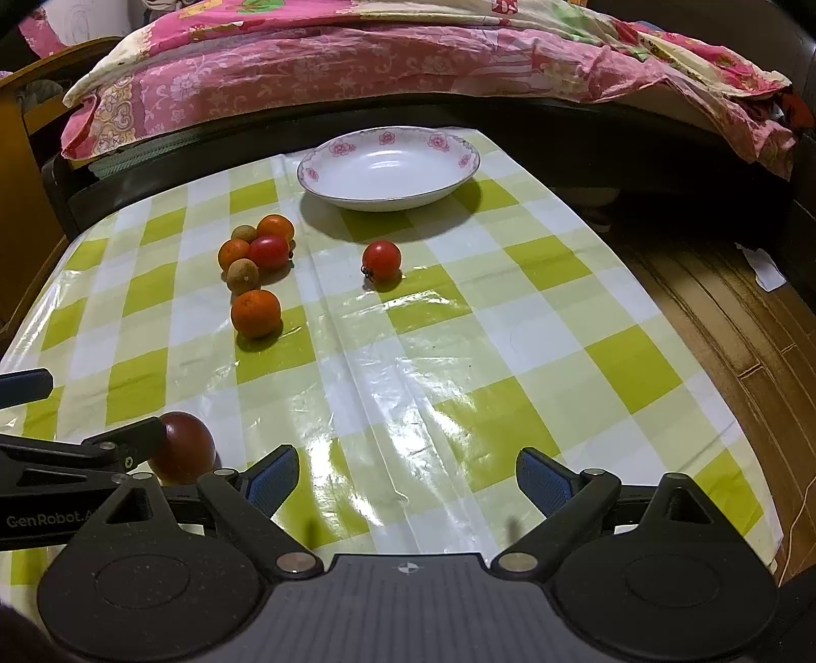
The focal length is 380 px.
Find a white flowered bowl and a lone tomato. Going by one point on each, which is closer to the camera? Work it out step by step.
White flowered bowl: pixel (387, 171), depth ≈ 37.6 cm
Lone tomato: pixel (382, 260), depth ≈ 26.8 cm
Depths: 26.8 < 37.6
Answer: lone tomato
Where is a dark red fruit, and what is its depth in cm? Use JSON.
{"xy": [183, 446], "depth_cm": 15.7}
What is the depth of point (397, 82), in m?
0.395
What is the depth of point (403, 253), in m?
0.301
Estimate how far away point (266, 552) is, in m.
0.057
